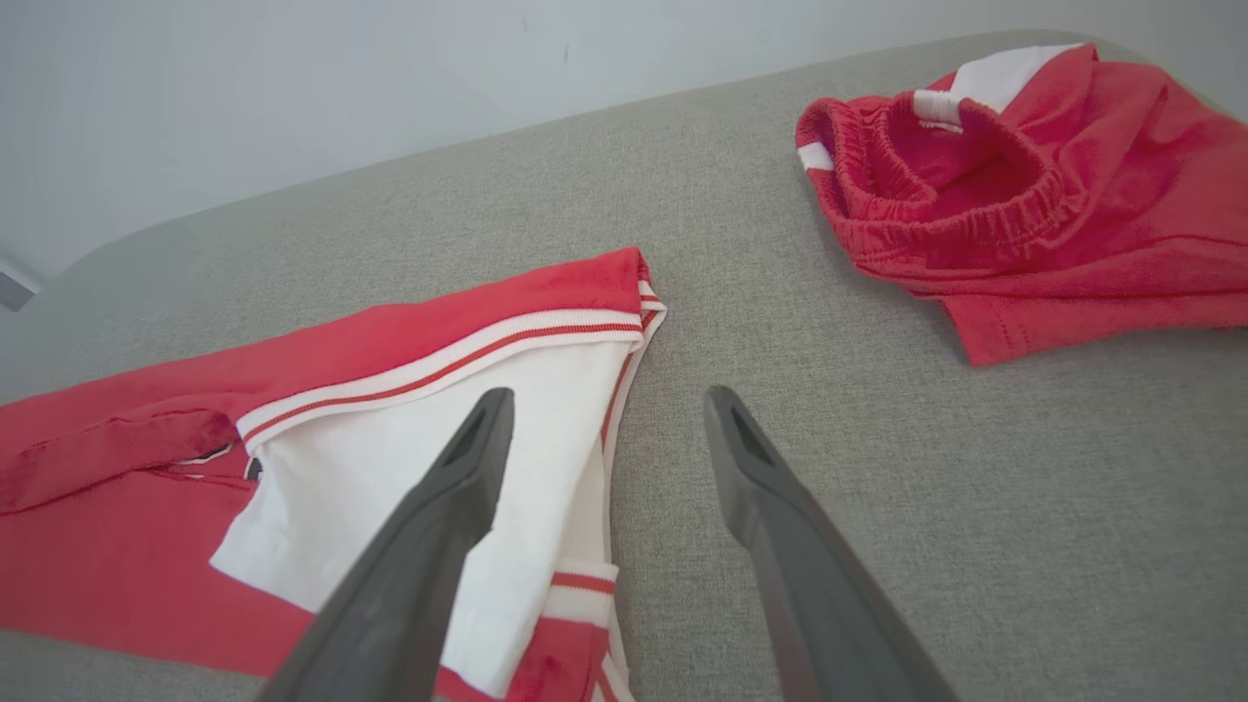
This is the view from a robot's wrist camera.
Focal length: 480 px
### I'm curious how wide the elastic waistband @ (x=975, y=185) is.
Approx. 9.2 cm

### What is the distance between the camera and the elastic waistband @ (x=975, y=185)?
Approx. 18.8 cm

